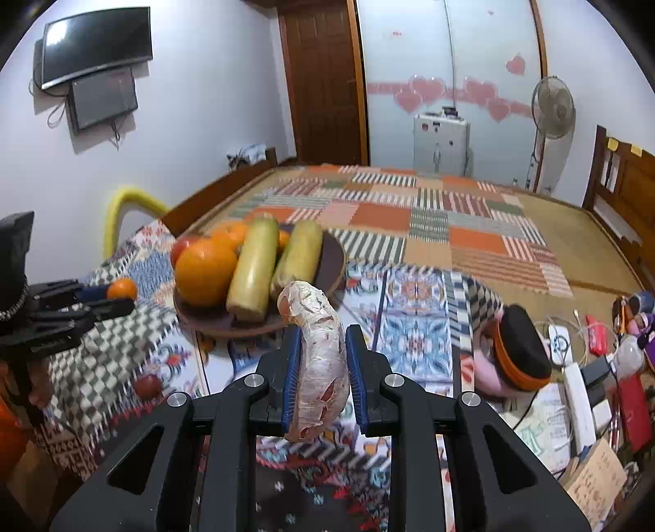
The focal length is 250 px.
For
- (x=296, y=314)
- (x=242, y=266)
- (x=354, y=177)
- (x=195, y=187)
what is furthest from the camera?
(x=195, y=187)

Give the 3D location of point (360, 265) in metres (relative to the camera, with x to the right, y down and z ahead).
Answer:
(0.047, -0.008, 0.295)

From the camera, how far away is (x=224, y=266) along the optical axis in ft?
0.73

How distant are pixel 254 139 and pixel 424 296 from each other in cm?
238.9

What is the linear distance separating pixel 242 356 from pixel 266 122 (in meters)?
2.63

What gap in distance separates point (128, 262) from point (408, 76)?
2.08 metres

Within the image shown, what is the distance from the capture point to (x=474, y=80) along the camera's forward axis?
47.79 inches

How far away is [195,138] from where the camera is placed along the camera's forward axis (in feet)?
4.82

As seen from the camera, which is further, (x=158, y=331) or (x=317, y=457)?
(x=158, y=331)

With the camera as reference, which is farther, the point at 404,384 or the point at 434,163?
the point at 434,163

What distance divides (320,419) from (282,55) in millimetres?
3128

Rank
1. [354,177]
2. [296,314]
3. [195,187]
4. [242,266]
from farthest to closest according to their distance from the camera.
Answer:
1. [195,187]
2. [354,177]
3. [242,266]
4. [296,314]

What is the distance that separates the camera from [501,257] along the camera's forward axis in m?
0.56

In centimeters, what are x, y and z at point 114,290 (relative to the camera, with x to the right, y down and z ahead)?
(-19.4, 1.7, 18.1)

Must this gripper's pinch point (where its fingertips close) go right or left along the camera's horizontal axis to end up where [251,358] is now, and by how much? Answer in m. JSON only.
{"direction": "left", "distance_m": 0.060}

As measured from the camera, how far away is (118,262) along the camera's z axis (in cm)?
38.3

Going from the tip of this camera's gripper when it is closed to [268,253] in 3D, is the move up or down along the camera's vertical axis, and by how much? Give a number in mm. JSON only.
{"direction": "up", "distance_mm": 54}

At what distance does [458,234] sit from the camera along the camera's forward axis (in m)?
0.67

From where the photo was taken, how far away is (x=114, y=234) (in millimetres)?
1024

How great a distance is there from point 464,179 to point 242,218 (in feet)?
3.47

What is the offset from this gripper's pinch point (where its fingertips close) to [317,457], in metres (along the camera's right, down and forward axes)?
(-0.002, 0.087, 0.006)

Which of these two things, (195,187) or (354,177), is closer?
(354,177)

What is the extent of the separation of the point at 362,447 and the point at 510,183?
2256mm

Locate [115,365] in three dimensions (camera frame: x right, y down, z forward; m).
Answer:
(-0.225, 0.103, 0.197)

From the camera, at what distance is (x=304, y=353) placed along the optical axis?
11.3 cm

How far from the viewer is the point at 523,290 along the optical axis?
0.46m

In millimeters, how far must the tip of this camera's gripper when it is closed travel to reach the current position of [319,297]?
24
